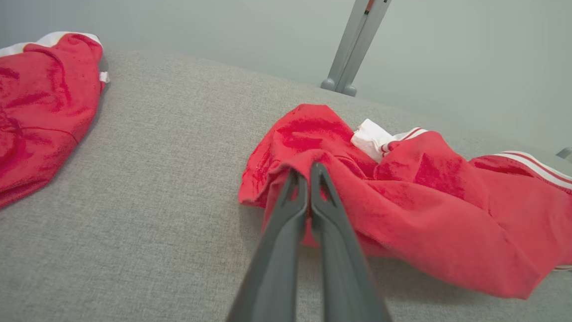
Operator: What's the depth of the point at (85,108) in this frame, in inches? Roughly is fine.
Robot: approximately 9 in
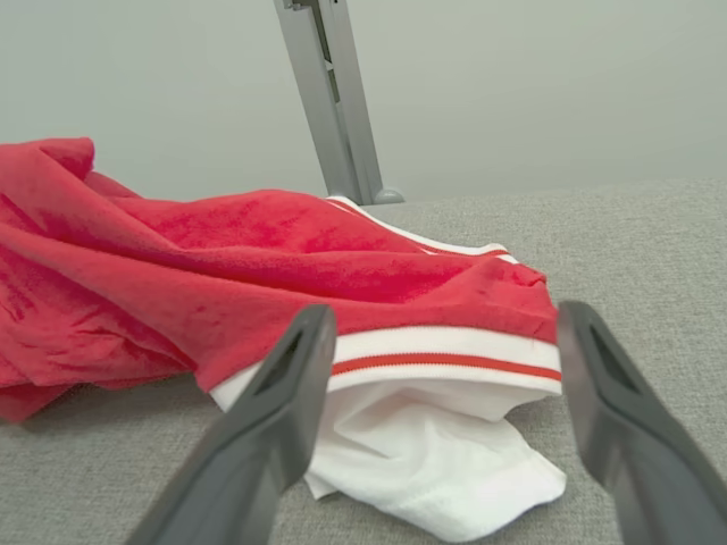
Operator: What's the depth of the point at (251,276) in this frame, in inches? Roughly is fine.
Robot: approximately 8 in
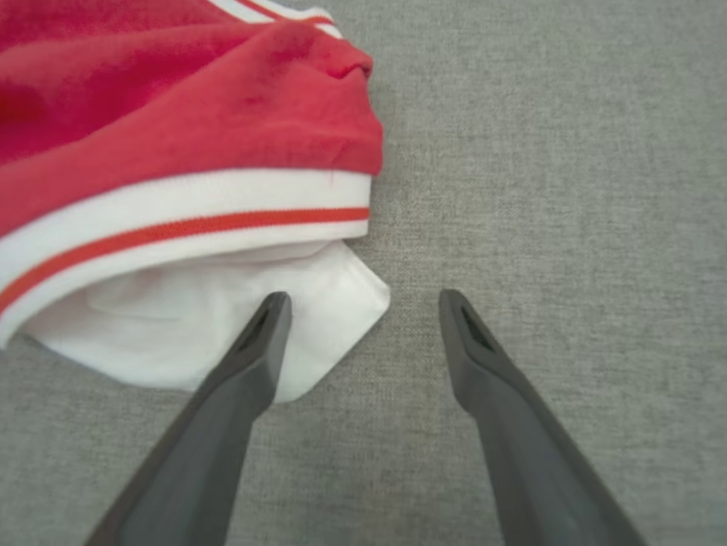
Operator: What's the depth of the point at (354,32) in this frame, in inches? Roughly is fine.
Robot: approximately 6 in
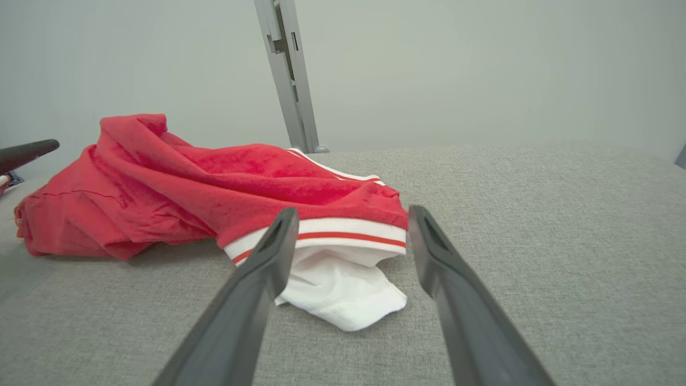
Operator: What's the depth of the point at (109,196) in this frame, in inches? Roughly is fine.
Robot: approximately 8 in
